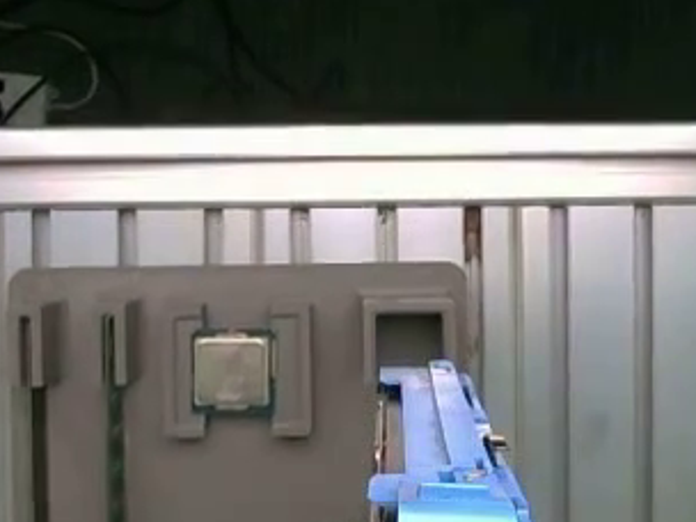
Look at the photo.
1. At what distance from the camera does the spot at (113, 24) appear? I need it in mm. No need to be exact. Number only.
1245
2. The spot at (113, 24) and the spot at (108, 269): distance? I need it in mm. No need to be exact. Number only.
918
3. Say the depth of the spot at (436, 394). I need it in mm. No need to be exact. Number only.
206
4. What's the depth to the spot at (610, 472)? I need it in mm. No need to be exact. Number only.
422
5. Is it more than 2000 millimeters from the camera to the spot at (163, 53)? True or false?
false
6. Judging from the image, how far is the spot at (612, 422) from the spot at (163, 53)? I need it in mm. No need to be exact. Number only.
973
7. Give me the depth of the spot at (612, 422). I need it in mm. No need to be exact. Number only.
420
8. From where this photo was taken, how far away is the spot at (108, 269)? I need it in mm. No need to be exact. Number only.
415
